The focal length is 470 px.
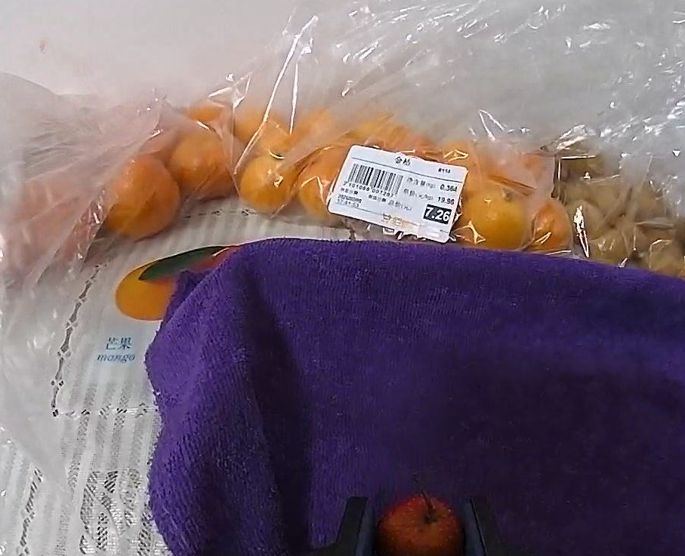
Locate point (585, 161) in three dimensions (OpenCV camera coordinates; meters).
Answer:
(0.131, -0.072, 0.231)

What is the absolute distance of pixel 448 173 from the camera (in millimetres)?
209

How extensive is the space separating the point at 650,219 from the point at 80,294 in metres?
0.277

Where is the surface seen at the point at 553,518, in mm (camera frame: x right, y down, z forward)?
(65, 73, 119)

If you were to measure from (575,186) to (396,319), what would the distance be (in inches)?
5.65

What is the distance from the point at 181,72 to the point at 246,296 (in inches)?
8.36

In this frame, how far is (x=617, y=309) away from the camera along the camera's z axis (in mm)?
165

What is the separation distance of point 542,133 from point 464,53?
62 millimetres

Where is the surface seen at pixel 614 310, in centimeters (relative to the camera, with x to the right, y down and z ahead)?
(10.9, 0.9, 16.5)

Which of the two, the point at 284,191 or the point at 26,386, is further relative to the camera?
the point at 284,191

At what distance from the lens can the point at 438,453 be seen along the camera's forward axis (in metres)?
0.136

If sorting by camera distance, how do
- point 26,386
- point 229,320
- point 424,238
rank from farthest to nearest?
point 424,238
point 26,386
point 229,320

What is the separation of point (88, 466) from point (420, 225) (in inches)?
6.54

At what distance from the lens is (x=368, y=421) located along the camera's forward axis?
14.4cm

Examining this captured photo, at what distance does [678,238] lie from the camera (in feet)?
0.643

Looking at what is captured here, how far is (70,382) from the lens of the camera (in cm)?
15.9

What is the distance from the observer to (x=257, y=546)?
98mm

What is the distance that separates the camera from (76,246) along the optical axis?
0.175 meters

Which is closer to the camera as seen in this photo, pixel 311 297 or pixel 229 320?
pixel 229 320

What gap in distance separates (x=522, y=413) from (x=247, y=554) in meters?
0.104

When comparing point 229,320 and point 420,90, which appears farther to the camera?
point 420,90

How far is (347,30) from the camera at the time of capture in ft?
0.716

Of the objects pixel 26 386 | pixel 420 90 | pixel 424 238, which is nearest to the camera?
pixel 26 386
